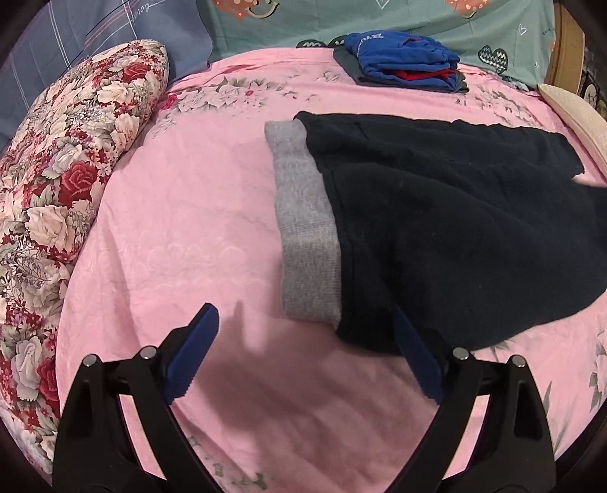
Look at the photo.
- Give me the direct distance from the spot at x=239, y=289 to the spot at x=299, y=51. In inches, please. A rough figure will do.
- 20 in
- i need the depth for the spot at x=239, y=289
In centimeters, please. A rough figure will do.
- 15 cm
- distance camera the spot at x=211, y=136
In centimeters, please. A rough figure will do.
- 27 cm
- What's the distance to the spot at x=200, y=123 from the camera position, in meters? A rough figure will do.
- 0.30 m
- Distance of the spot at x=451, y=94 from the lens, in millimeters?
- 297 mm
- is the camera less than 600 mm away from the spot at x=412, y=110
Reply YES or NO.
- YES
